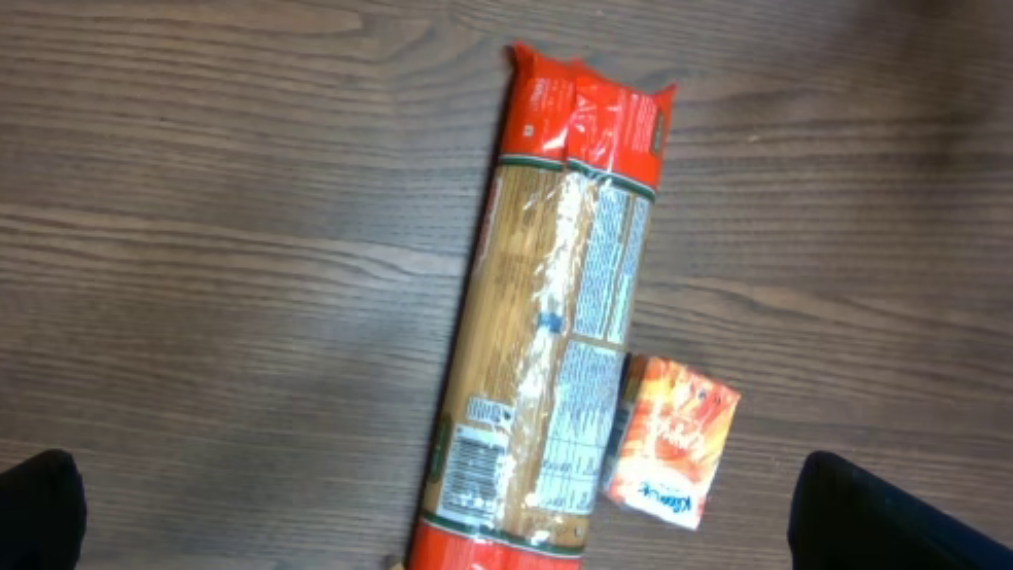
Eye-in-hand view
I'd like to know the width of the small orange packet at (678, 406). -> about 5.6 cm
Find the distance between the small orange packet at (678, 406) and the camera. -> about 33.3 cm
